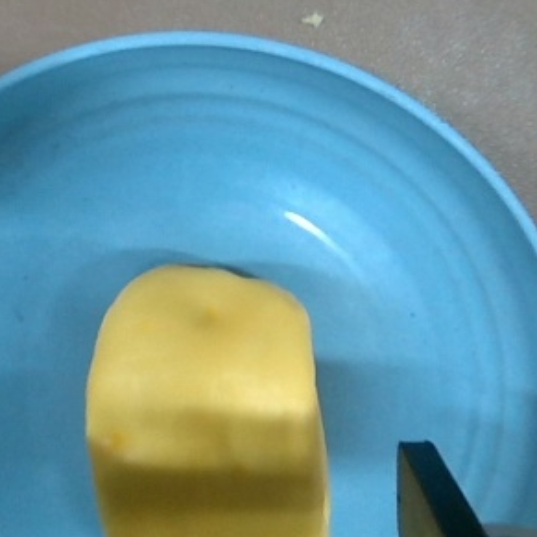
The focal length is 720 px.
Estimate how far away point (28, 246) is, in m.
0.190
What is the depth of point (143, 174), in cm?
18.6
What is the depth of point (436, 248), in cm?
18.3
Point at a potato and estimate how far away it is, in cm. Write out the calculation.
Location: (203, 447)
Opposite edges: (89, 453), (327, 453)
Size in pixels = 327 - 89 = 238 px
Real size ≈ 5.3 cm
Distance = focal length · real size / size in pixels = 720 · 5.3 / 238 = 16.0 cm
